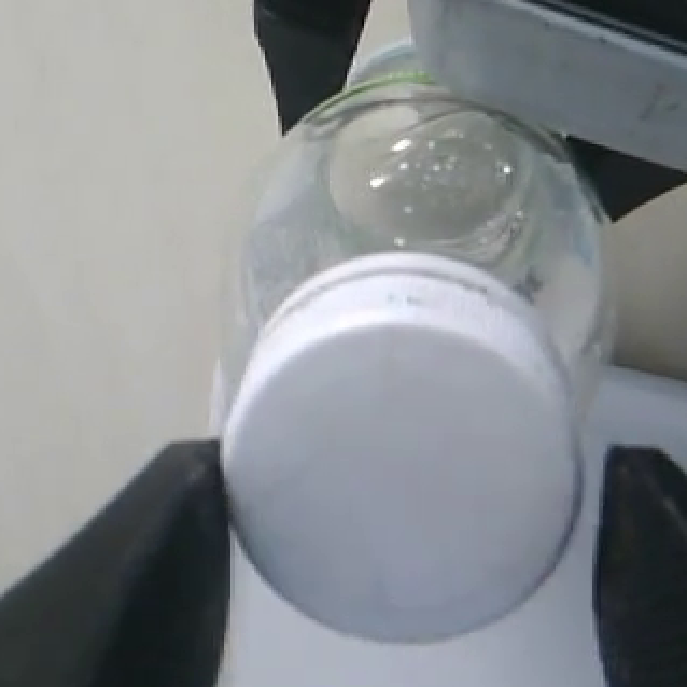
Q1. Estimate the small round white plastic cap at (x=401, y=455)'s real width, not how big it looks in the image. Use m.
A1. ~0.036 metres

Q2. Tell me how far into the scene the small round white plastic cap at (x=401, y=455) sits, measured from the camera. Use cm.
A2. ~10.9 centimetres

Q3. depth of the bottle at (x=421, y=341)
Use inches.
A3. ~4.2 inches

